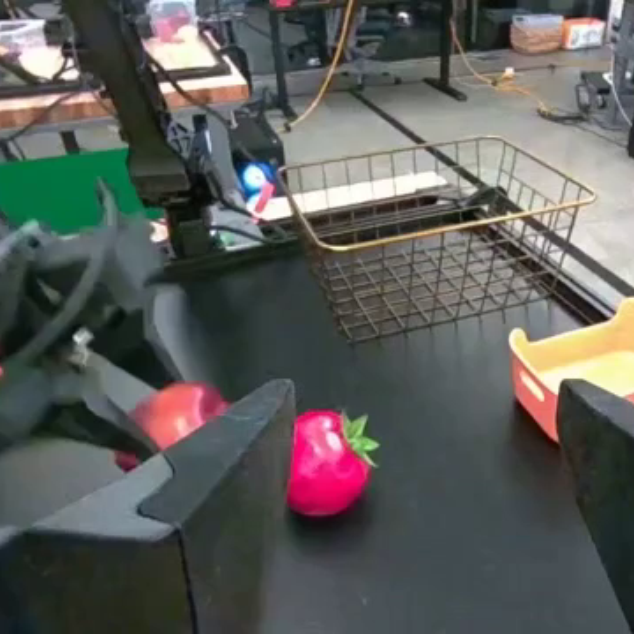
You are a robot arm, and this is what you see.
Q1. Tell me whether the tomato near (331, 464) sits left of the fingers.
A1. yes

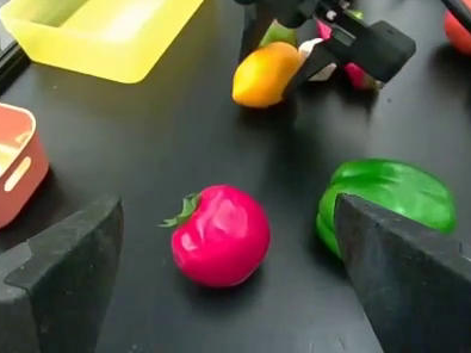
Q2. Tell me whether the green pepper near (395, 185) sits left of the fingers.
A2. no

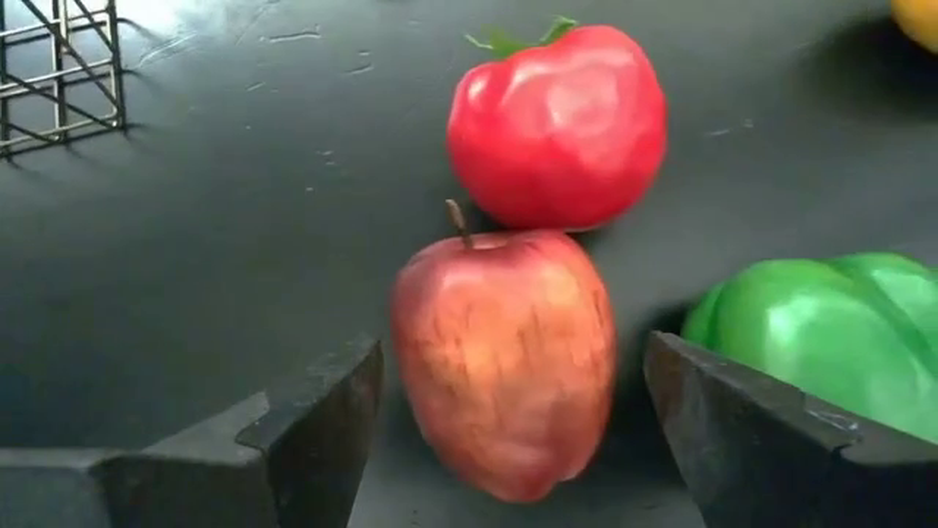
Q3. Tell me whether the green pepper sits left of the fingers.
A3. no

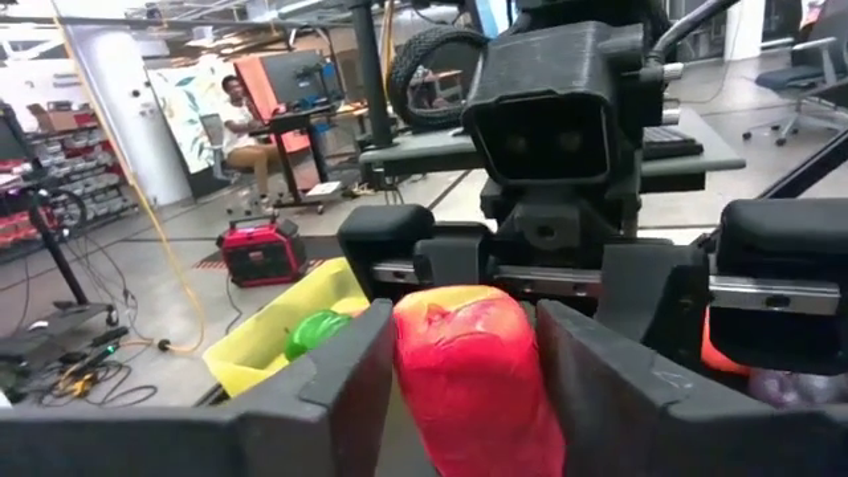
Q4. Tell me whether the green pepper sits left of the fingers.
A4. yes

